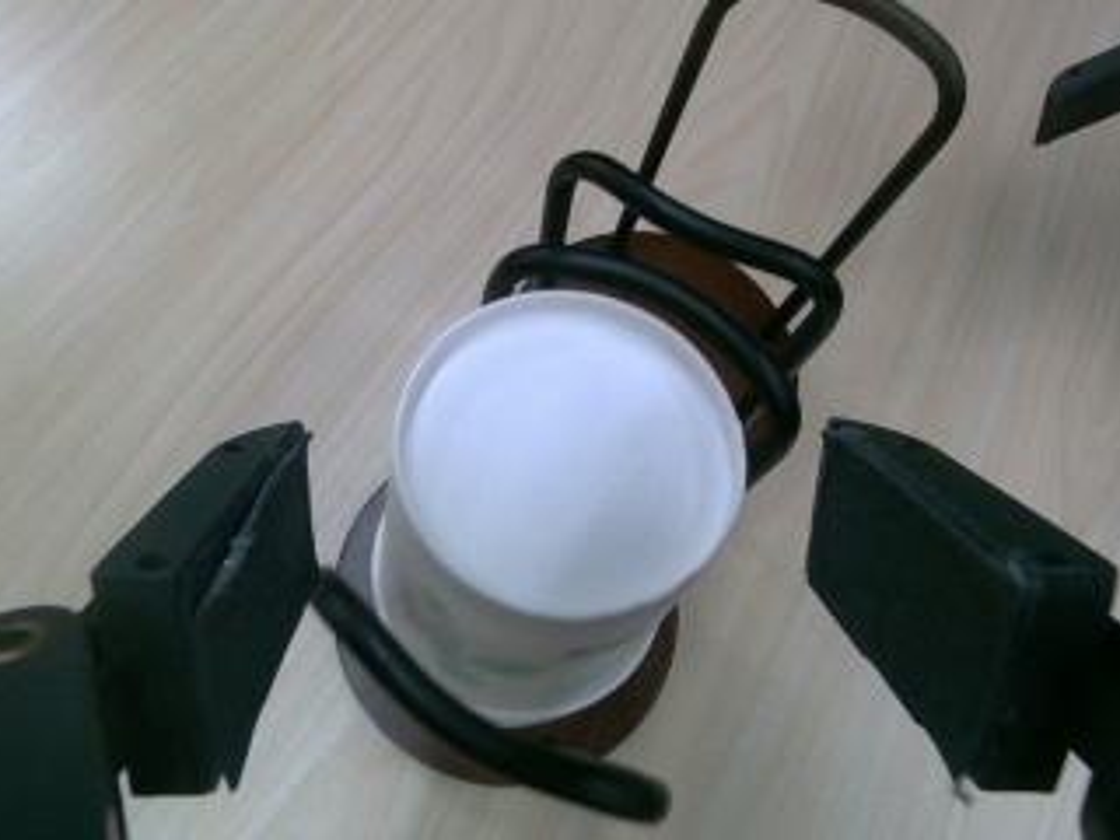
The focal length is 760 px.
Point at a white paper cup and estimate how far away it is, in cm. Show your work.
Location: (568, 456)
Endpoints: (403, 397), (676, 593)
Size in pixels = √((676 − 403)² + (593 − 397)²) = 336 px
Actual size ≈ 5.3 cm
Distance from the camera = focal length × actual size / size in pixels = 760 × 5.3 / 336 = 12.0 cm
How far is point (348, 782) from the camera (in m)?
0.220
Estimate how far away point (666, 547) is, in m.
0.116
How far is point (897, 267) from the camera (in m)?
0.308
